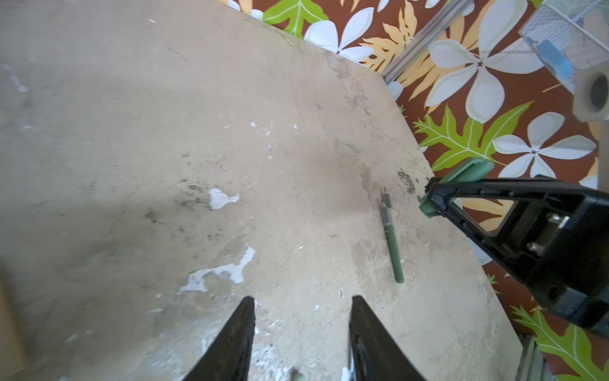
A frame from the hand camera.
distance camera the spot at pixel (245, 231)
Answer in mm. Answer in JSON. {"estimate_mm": 216}
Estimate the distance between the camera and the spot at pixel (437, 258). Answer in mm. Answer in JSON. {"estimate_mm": 394}
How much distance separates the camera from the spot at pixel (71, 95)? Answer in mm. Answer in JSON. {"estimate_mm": 182}
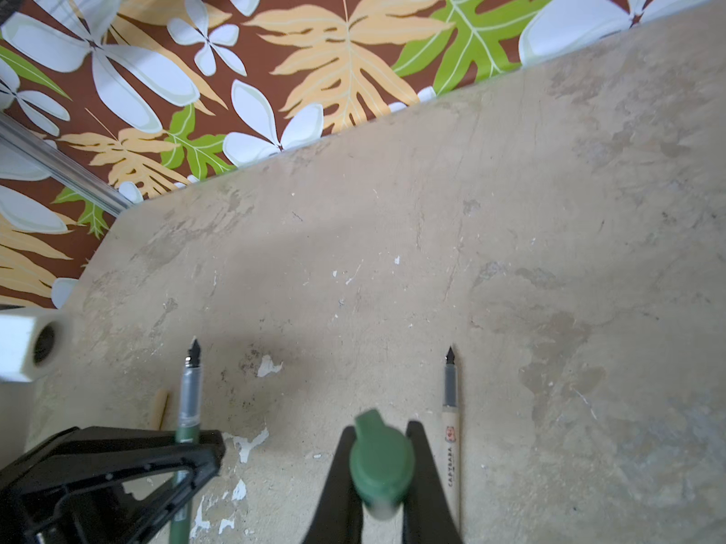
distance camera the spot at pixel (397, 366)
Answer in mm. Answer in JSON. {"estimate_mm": 250}
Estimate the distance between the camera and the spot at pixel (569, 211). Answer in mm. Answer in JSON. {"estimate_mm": 246}
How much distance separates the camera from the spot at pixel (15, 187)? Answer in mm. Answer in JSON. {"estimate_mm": 610}
